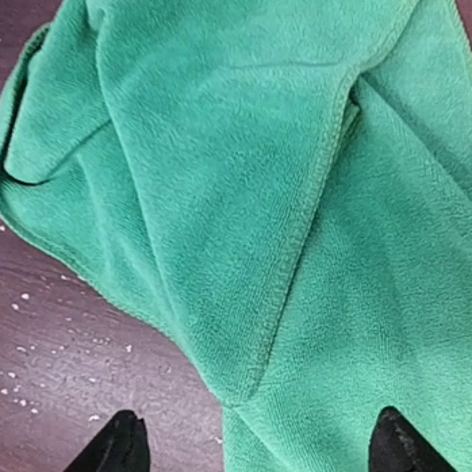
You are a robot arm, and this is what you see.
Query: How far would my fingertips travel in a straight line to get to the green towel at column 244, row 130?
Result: 0.123 meters from the fingertips.
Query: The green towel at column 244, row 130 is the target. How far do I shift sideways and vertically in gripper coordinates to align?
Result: Move the gripper 0.004 meters left and 0.033 meters up.
